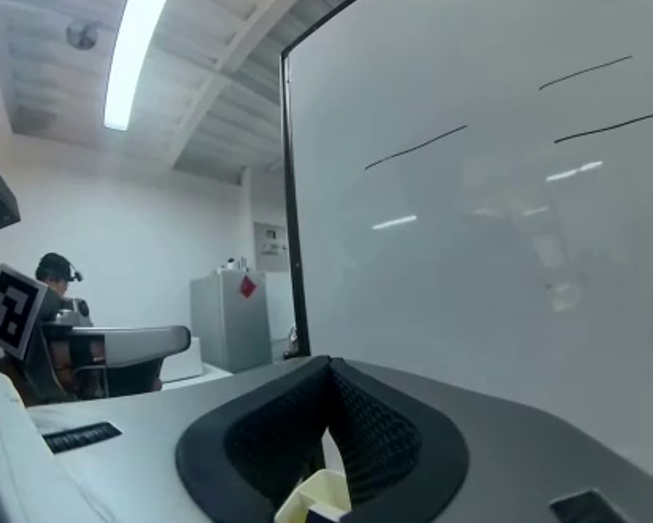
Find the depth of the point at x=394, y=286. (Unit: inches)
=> about 11 in
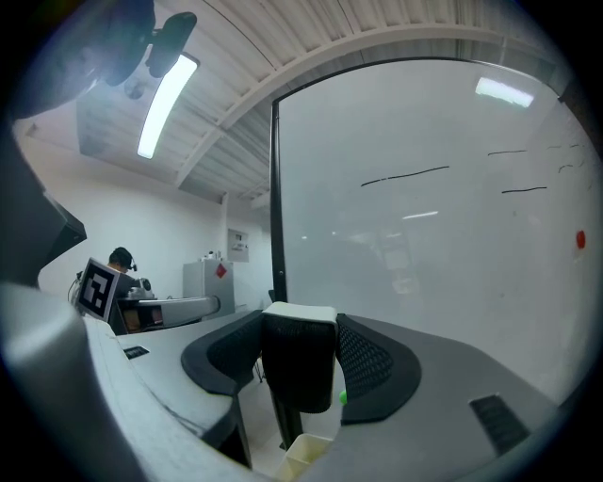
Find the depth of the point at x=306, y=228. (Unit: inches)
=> about 8 in
